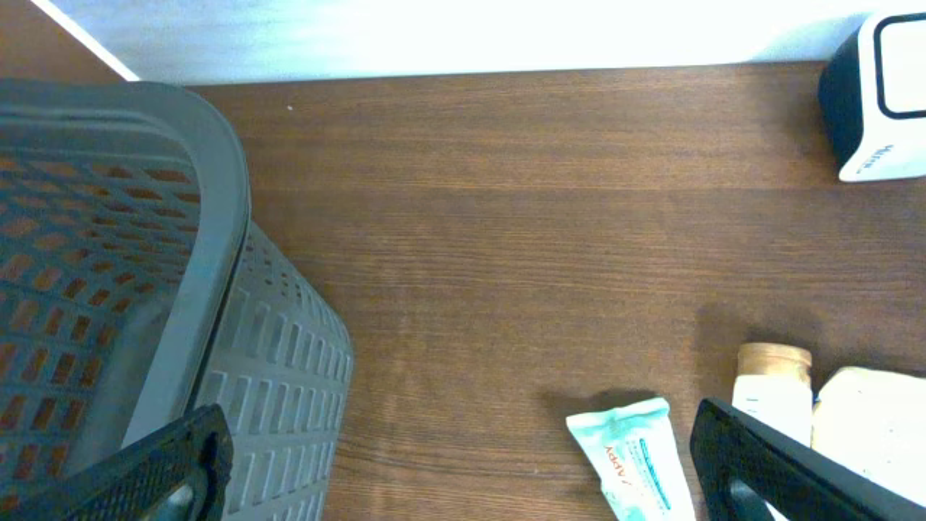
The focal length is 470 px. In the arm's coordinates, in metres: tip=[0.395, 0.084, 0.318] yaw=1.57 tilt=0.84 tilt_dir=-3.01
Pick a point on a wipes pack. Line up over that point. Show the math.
Wipes pack: at (625, 439)
Where the gripper would land: (516, 440)
Gap right in the image ≈ 0.084 m
Gap up in the image ≈ 0.002 m
Image right, in the arm's axes = (cos(yaw), sin(yaw)) = (cos(1.57), sin(1.57)) = (0.001, 1.000)
Image up, in the arm's axes = (-sin(yaw), cos(yaw)) = (-1.000, 0.001)
Move = gap right · image right + gap up · image up = 0.084 · (0.001, 1.000) + 0.002 · (-1.000, 0.001) = (-0.002, 0.084) m
Target = tip + move = (0.395, 0.084) + (-0.002, 0.084) = (0.393, 0.168) m
Distance to move = √((-0.002)² + 0.084²) = 0.084 m
Lined up to begin with (within 0.02 m)? 0.084 ≥ 0.02, so no
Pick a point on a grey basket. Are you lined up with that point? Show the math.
Grey basket: at (152, 268)
Where the gripper would land: (516, 440)
Gap right in the image ≈ -0.330 m
Gap up in the image ≈ 0.144 m
Image right, in the arm's axes = (cos(yaw), sin(yaw)) = (cos(1.57), sin(1.57)) = (0.001, 1.000)
Image up, in the arm's axes = (-sin(yaw), cos(yaw)) = (-1.000, 0.001)
Move = gap right · image right + gap up · image up = -0.330 · (0.001, 1.000) + 0.144 · (-1.000, 0.001) = (-0.144, -0.330) m
Target = tip + move = (0.395, 0.084) + (-0.144, -0.330) = (0.251, -0.246) m
Distance to move = √((-0.144)² + (-0.330)²) = 0.360 m
Lined up (within 0.02 m)? 0.360 ≥ 0.02, so no
